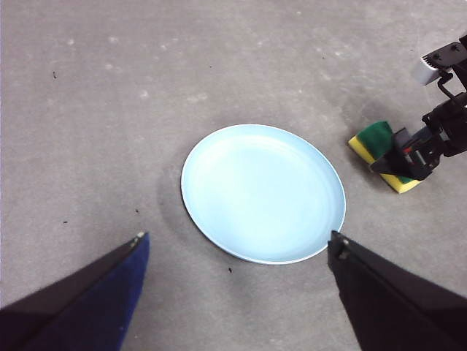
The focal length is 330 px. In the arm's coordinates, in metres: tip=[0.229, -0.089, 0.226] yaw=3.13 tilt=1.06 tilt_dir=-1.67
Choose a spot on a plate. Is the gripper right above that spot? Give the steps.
Plate: pixel (263, 191)
Going straight down, the gripper lands: below the image
Error right in the image ≈ 0.064 m
Error up in the image ≈ 0.186 m
Image right, in the arm's axes = (cos(yaw), sin(yaw)) = (cos(3.13), sin(3.13)) = (-1.000, 0.012)
Image up, in the arm's axes = (-sin(yaw), cos(yaw)) = (-0.012, -1.000)
Move = error right × image right + error up × image up = 0.064 × (-1.000, 0.012) + 0.186 × (-0.012, -1.000) = (-0.066, -0.185) m
Goal = tip + move = (0.229, -0.089) + (-0.066, -0.185) = (0.163, -0.274) m
Length of the move = √((-0.066)² + (-0.185)²) = 0.196 m
Lined up (within 0.02 m)? 0.196 ≥ 0.02, so no
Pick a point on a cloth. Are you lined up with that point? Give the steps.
Cloth: pixel (379, 140)
Going straight down, the gripper lands: below the image
Error right in the image ≈ 0.223 m
Error up in the image ≈ 0.267 m
Image right, in the arm's axes = (cos(yaw), sin(yaw)) = (cos(3.13), sin(3.13)) = (-1.000, 0.012)
Image up, in the arm's axes = (-sin(yaw), cos(yaw)) = (-0.012, -1.000)
Move = error right × image right + error up × image up = 0.223 × (-1.000, 0.012) + 0.267 × (-0.012, -1.000) = (-0.226, -0.264) m
Goal = tip + move = (0.229, -0.089) + (-0.226, -0.264) = (0.003, -0.353) m
Length of the move = √((-0.226)² + (-0.264)²) = 0.348 m
Lined up (within 0.02 m)? 0.348 ≥ 0.02, so no
